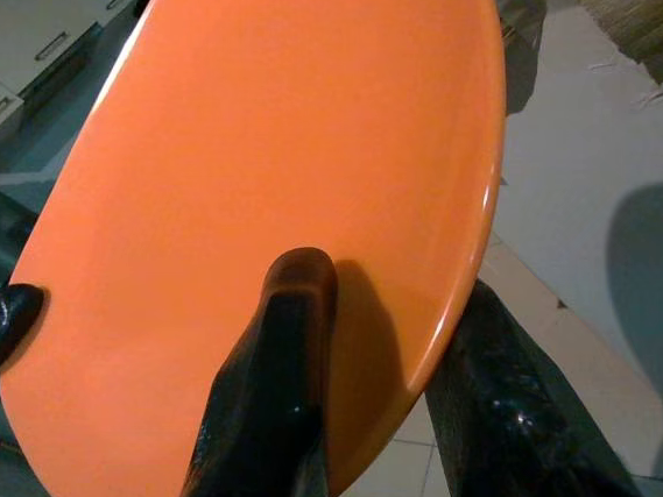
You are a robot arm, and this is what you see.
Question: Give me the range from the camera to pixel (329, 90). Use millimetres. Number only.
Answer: 132

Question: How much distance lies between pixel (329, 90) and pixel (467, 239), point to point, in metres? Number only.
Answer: 0.074

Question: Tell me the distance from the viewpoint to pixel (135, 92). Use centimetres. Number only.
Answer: 22.0

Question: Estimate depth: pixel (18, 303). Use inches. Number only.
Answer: 8.2

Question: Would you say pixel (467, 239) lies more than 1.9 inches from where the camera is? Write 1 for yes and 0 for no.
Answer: 1

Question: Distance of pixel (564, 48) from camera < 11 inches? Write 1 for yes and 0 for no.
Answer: 0

